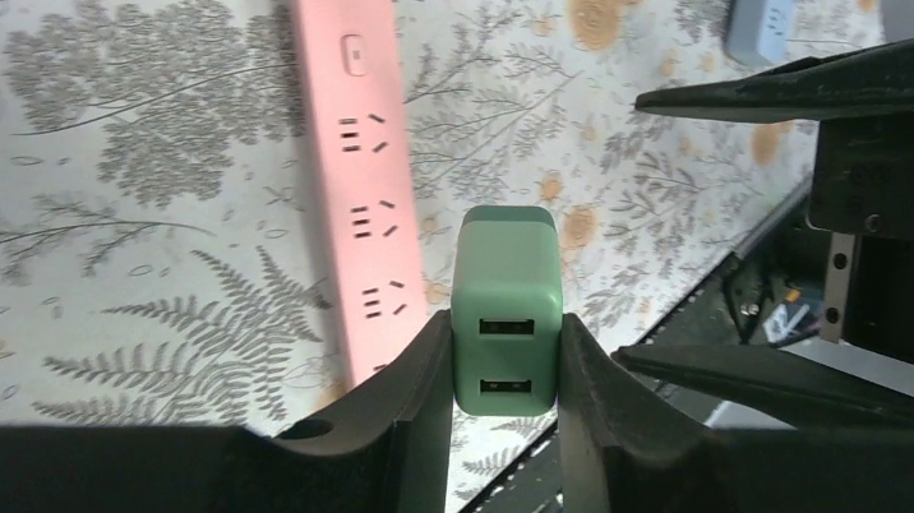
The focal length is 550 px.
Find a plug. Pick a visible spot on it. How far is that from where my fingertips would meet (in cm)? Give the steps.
Where the fingertips would meet: pixel (509, 320), depth ≈ 14.9 cm
Plug: pixel (508, 283), depth ≈ 12.2 cm
Ahead = object depth - fingertip depth = 12.2 - 14.9 = -2.7 cm
Right of the fingertips ≈ 0.0 cm
Down from the fingertips ≈ -1.1 cm
Total distance = √(ahead² + right² + down²) = √((-2.7)² + 0.0² + (-1.1)²) = 2.9 cm
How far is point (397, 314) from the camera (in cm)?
28.9
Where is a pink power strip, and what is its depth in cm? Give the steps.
Position in the image: (344, 5)
Edges: (318, 178), (408, 168)
Size in the image = √((408 - 318)² + (178 - 168)²) = 91 px
Real size ≈ 4.4 cm
Depth = focal length · real size / size in the image = 550 · 4.4 / 91 = 26.6 cm
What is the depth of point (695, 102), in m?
0.16
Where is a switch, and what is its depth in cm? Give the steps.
Position in the image: (350, 41)
Edges: (352, 34), (356, 75)
Size in the image = √((356 - 352)² + (75 - 34)²) = 41 px
Real size ≈ 1.8 cm
Depth = focal length · real size / size in the image = 550 · 1.8 / 41 = 24.1 cm
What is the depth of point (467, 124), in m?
0.33
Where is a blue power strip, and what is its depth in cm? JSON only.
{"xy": [764, 3], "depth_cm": 42.1}
